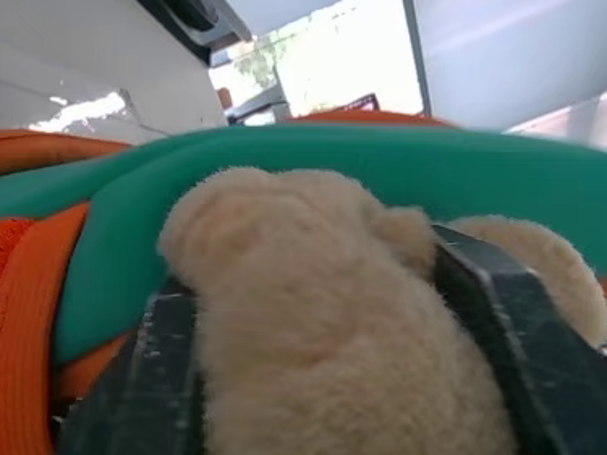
(1) camera to point (21, 279) distance pls
Give it in inches.
Solution: 3.9 inches
(2) Which one's nearer, point (191, 10) or point (65, 381)?
Solution: Point (65, 381)
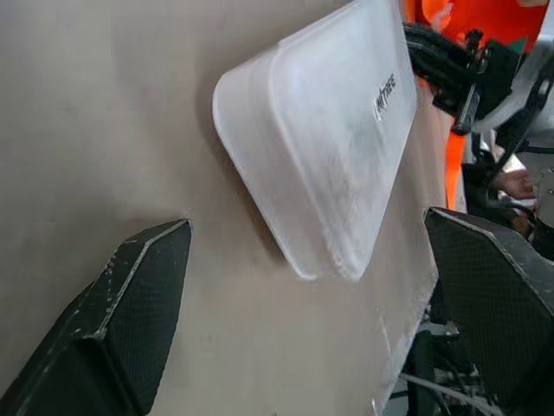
(3) camera to point (50, 264) distance pls
Give it in inches.
Solution: 2.9 inches
(4) Which one's nearer, point (207, 325) or point (327, 399)?
Solution: Point (207, 325)
